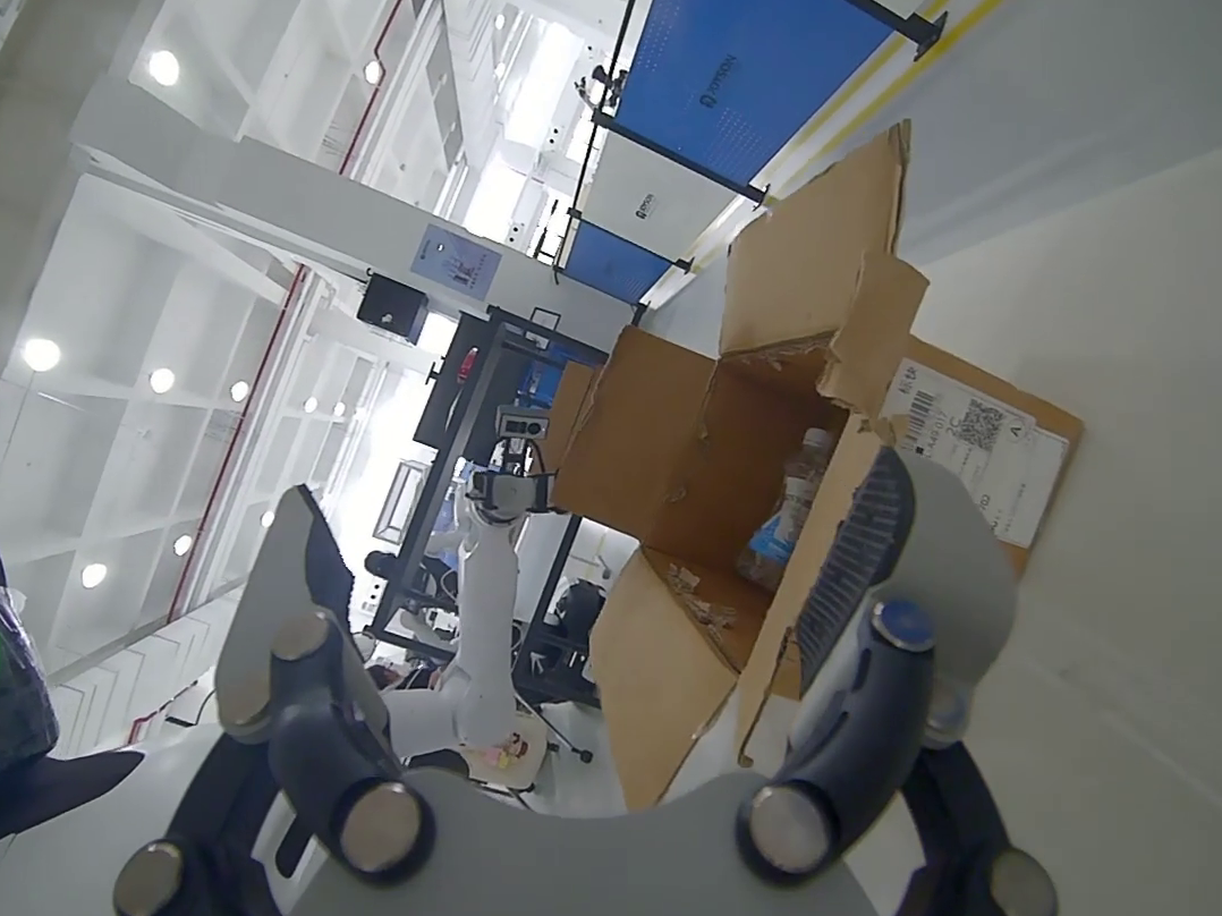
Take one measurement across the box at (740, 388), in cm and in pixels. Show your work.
True span ≈ 45.8 cm
Opposite edges: (617, 768), (807, 184)
Apparent span = √((807 - 617)² + (768 - 184)²) = 614 px
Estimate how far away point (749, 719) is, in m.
0.23
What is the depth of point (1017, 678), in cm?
32.3
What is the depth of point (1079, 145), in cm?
106.3
